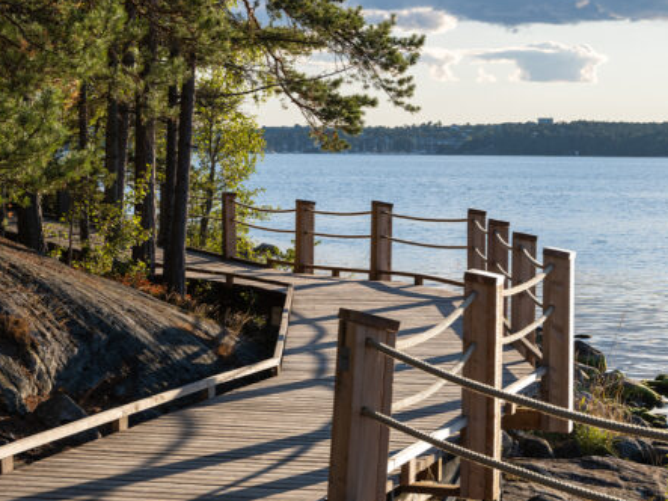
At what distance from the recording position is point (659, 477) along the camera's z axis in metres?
11.5

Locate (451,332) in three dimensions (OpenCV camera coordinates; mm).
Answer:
(1602, 1125, 13055)

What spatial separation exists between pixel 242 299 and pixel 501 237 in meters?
5.87

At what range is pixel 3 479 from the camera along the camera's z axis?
263 inches

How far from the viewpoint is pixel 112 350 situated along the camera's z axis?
454 inches

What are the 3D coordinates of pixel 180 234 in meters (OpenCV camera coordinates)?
(-2.61, -0.27, 15.97)

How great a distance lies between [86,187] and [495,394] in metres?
12.2

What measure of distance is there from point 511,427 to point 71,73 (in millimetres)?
5330

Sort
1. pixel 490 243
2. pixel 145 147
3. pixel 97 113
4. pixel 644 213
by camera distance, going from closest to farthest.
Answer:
pixel 490 243, pixel 145 147, pixel 97 113, pixel 644 213

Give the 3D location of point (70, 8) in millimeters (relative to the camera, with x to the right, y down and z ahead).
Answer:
(-2600, -2386, 9232)

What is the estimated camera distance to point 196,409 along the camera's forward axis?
903cm

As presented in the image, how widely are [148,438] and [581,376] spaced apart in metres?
11.5

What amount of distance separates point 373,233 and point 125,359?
6.89 metres

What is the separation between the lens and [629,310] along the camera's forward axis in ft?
108

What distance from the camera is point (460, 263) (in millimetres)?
45748

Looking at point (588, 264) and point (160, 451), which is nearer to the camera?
point (160, 451)

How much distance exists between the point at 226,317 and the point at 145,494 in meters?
9.54

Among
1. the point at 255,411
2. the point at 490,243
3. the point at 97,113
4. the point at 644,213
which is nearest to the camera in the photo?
the point at 255,411

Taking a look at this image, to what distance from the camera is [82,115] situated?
19.1 m

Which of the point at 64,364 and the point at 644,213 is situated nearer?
the point at 64,364

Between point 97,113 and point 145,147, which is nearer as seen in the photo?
point 145,147

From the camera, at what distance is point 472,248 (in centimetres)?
1509

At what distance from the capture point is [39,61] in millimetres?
8881
